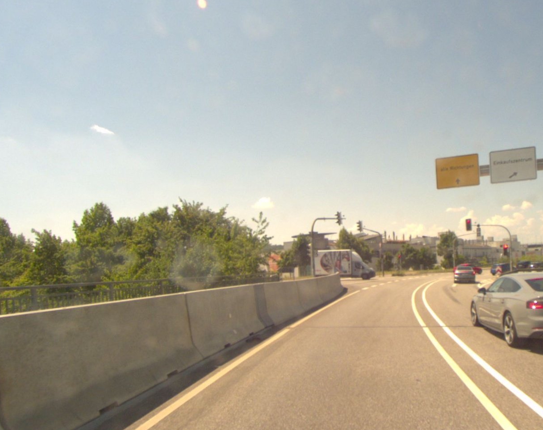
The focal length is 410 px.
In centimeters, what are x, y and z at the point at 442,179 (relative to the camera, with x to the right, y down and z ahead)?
(1115, -233, 2528)

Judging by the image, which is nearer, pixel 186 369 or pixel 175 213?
pixel 186 369

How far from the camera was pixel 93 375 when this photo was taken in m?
4.65

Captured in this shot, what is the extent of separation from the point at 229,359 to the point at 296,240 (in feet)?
222

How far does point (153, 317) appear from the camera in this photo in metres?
5.95

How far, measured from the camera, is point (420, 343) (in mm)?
7679

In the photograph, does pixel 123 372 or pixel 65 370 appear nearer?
pixel 65 370

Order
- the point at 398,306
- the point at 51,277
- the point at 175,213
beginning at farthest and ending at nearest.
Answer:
the point at 51,277 → the point at 175,213 → the point at 398,306

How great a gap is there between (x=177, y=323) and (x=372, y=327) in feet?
17.2

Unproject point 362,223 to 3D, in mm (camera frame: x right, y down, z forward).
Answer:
(10732, 914, 45851)

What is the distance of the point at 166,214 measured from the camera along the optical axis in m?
31.4

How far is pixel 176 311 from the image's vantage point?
21.9 feet

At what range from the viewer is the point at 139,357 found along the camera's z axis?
548cm

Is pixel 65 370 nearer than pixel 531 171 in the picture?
Yes

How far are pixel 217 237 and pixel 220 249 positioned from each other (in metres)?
3.24

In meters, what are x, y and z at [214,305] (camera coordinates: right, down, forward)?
(-1.02, 1.76, 7.96)

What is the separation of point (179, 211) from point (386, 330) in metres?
22.1

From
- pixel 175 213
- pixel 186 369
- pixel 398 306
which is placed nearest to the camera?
pixel 186 369

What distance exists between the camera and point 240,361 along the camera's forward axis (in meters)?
7.43

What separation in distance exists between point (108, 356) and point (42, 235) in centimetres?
3683

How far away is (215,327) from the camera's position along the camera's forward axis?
25.8 ft

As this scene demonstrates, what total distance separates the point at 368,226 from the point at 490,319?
3923cm

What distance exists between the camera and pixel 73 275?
35.5 m
